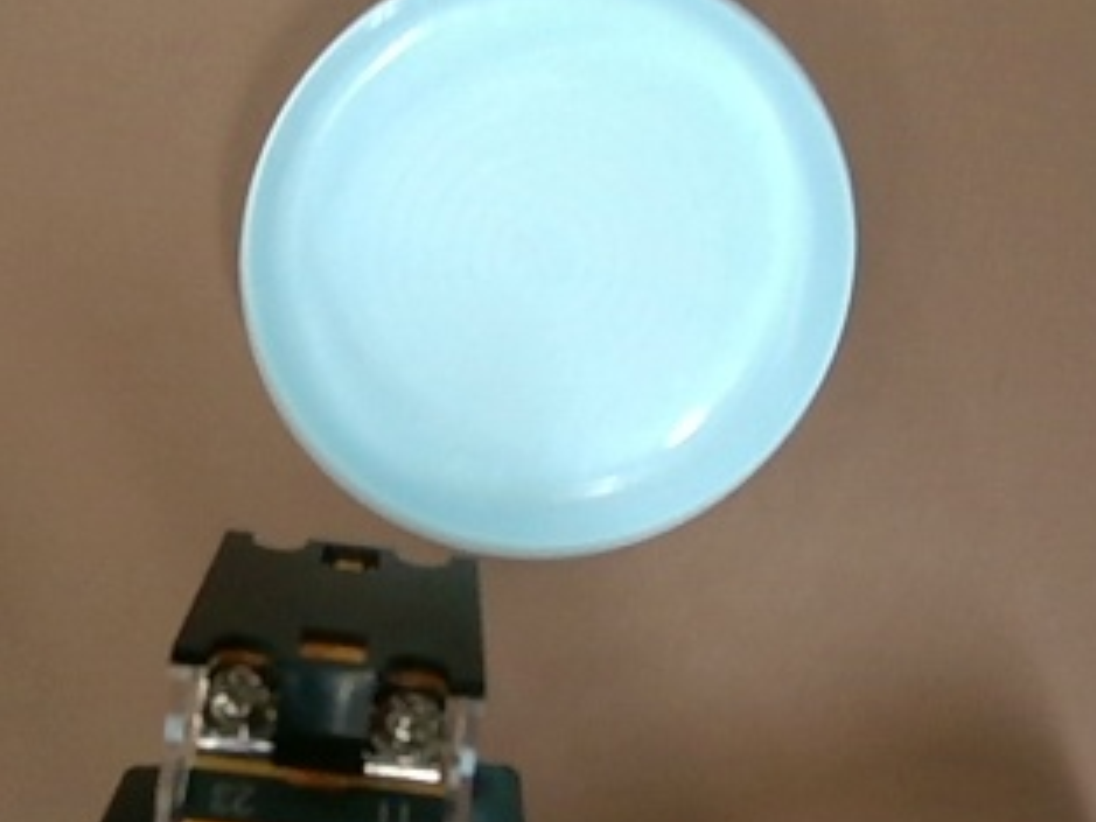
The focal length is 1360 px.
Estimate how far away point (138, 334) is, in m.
0.44
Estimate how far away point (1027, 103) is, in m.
0.42
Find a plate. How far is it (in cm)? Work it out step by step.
Position in the image: (548, 225)
Endpoints: (243, 251), (852, 251)
Span in the image = 852 − 243 = 609 px
Real span ≈ 18.5 cm
Distance = focal length × real span ÷ span in the image = 1360 × 18.5 ÷ 609 = 41.3 cm
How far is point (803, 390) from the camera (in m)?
0.42
